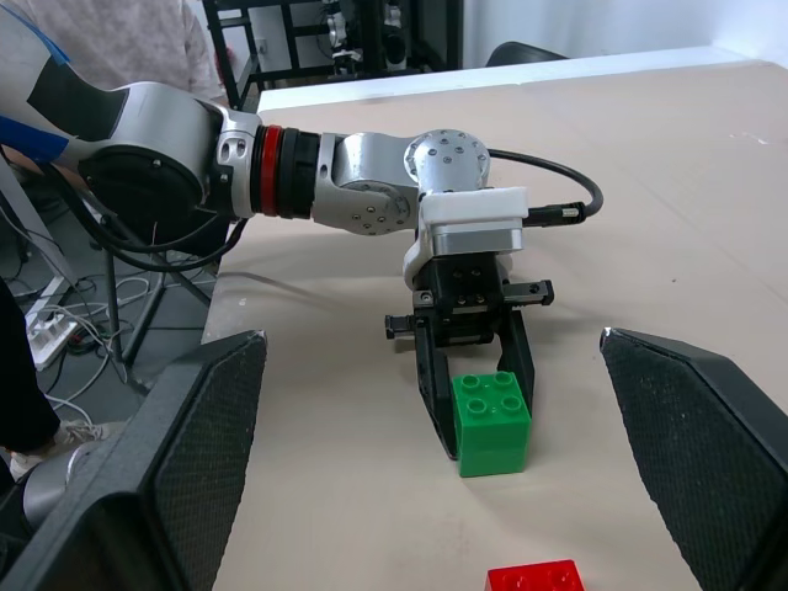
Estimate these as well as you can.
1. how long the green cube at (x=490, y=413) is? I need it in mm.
47
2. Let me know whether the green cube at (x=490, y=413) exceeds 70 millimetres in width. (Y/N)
N
